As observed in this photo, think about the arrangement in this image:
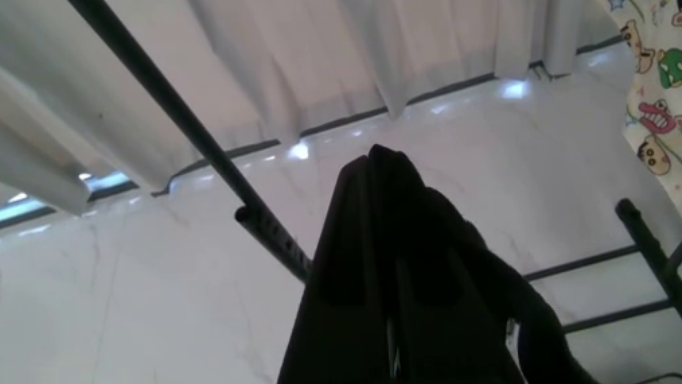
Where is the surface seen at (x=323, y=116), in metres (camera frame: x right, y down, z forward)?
(-0.061, -0.272, 1.561)

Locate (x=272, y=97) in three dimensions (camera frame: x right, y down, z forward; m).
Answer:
(-0.227, -0.315, 1.444)

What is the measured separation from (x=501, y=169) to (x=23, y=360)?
1679 mm

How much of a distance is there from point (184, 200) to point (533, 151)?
3.957ft

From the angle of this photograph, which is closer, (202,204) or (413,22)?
(413,22)

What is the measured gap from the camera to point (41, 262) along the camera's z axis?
1649 millimetres

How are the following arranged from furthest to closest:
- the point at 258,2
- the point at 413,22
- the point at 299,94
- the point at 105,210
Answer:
1. the point at 105,210
2. the point at 299,94
3. the point at 413,22
4. the point at 258,2

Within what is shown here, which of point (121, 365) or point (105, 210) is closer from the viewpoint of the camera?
point (121, 365)

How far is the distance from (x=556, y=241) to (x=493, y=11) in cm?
71.1

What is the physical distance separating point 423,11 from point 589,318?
3.113ft

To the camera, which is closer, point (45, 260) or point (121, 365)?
point (121, 365)

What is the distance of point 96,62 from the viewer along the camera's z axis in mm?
1247

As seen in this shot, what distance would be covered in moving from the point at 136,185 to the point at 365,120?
921 millimetres

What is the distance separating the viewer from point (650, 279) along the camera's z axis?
1055mm

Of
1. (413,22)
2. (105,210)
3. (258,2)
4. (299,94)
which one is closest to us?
(258,2)

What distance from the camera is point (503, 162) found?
1.330 metres

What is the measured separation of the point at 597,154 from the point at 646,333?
1.644 feet

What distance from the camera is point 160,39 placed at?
1217 millimetres

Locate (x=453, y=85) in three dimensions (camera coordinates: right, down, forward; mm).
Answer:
(390, -368, 1496)

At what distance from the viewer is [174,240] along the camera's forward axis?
1530 mm

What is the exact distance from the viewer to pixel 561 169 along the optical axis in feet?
4.147

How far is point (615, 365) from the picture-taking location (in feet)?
3.251

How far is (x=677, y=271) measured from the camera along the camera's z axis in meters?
0.990
